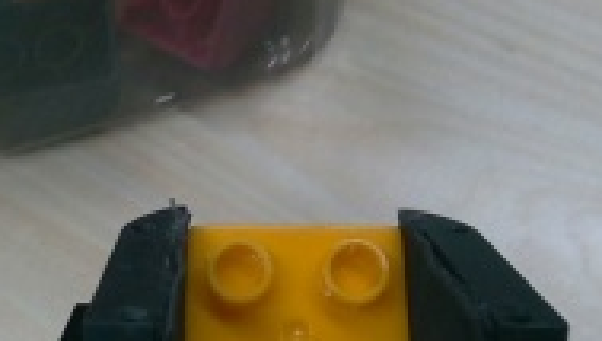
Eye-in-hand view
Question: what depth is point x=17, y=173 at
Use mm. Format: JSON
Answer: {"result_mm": 193}

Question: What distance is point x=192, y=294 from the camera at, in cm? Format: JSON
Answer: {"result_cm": 9.4}

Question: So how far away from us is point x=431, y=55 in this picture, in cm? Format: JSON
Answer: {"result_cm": 20.6}

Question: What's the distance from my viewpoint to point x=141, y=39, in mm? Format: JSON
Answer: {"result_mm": 176}

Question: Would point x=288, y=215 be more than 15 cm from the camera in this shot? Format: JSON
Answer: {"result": true}

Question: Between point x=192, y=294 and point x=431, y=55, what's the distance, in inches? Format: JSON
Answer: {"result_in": 5.2}

